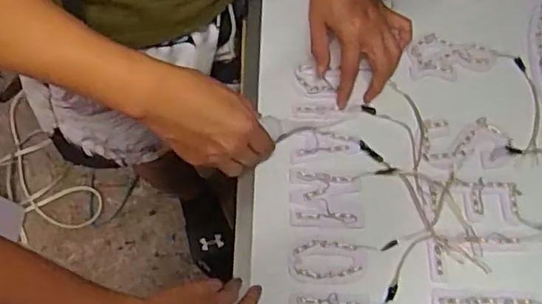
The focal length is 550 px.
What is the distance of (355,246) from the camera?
59.7cm

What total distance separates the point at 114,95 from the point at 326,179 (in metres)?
0.261

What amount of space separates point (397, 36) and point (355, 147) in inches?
5.53

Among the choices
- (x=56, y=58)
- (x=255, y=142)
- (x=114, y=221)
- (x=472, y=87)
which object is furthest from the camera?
(x=114, y=221)

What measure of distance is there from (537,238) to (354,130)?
23.3cm

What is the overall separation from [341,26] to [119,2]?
9.62 inches

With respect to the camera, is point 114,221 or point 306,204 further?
point 114,221

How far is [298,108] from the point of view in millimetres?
674

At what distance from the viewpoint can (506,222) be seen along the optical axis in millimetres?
613

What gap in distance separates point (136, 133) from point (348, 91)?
303 mm

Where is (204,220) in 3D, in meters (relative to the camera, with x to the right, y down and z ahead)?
(-0.160, 0.168, 1.346)

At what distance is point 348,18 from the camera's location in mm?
621

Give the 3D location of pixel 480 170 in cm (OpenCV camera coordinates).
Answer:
(23.9, 2.1, 63.4)

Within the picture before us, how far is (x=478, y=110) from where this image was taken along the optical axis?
66.8cm

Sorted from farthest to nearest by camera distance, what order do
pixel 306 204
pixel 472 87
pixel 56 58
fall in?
pixel 472 87, pixel 306 204, pixel 56 58

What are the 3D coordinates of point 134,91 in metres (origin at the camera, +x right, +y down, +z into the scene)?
(-0.119, -0.053, 0.484)

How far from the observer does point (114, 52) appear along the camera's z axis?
0.467 meters

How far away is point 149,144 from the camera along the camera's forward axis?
80.3 cm

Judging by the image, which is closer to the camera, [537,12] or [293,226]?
[293,226]

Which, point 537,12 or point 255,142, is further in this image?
point 537,12

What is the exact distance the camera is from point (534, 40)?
2.325 feet

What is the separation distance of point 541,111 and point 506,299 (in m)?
0.235

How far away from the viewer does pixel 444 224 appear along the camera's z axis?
0.606 m
